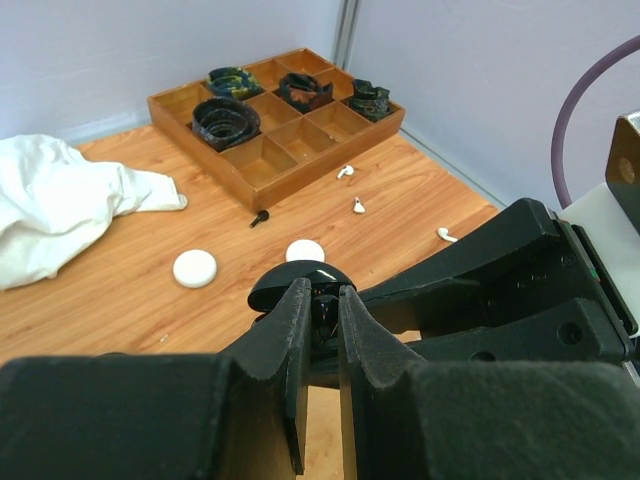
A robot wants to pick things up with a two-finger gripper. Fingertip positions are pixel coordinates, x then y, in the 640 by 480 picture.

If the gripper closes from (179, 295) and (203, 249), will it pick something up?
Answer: Yes

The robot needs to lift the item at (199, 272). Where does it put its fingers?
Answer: [[165, 277], [225, 267]]

